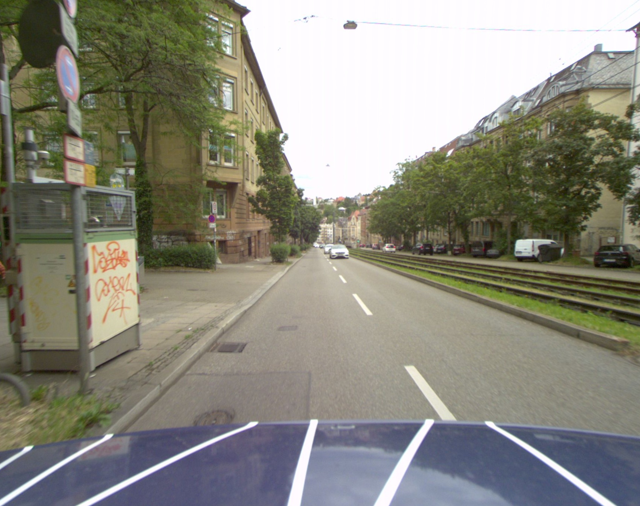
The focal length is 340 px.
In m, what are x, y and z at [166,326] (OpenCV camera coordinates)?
(-2.96, 1.39, 6.47)

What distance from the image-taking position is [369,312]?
868cm

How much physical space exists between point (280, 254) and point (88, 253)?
64.6ft

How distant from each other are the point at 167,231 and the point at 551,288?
1970 cm

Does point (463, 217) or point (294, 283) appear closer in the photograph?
point (294, 283)

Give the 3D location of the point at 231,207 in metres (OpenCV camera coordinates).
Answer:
(-5.92, -2.98, 22.43)

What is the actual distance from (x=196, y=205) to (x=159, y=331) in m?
13.9

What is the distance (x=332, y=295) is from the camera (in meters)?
11.7

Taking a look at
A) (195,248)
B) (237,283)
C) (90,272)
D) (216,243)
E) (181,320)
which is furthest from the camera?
(216,243)

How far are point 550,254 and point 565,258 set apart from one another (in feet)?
4.65

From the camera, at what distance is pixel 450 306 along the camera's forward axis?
9108mm

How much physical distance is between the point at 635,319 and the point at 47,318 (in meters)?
10.1

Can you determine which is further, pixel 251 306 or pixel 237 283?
pixel 237 283

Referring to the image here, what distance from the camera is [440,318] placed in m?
7.75

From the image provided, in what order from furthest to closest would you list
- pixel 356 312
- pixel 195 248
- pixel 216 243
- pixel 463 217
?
1. pixel 463 217
2. pixel 216 243
3. pixel 195 248
4. pixel 356 312

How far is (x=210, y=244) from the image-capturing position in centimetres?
2138

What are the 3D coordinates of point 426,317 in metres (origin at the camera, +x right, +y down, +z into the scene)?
(2.41, 1.48, 7.89)

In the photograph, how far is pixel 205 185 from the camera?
20.1 metres

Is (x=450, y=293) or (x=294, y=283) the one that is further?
(x=294, y=283)

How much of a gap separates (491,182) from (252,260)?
22181 millimetres

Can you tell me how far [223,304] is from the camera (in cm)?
931

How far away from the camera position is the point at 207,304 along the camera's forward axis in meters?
9.33

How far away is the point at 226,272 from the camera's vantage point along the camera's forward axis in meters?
17.8
